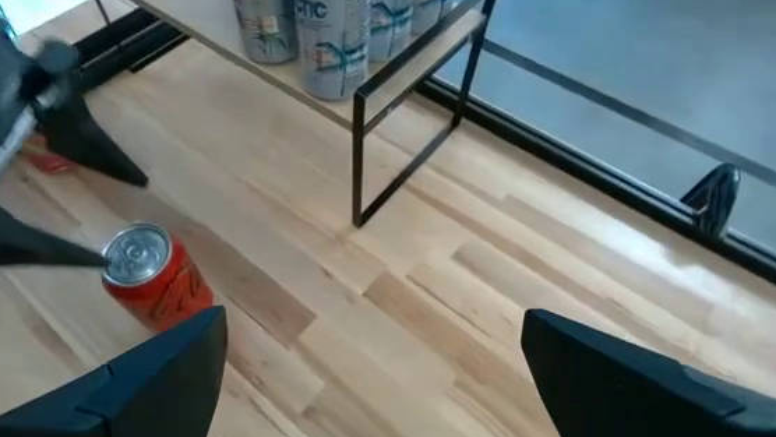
In a left-right mirrored copy of the photo, which side of the red can at x=154, y=281 is the silver can at x=392, y=30 on, right or left?
A. left B. right
A. left
For a narrow frame that holds only half the photo, left or right, which half should go in so the red can at x=154, y=281 is excluded?
A. right B. left
A. right
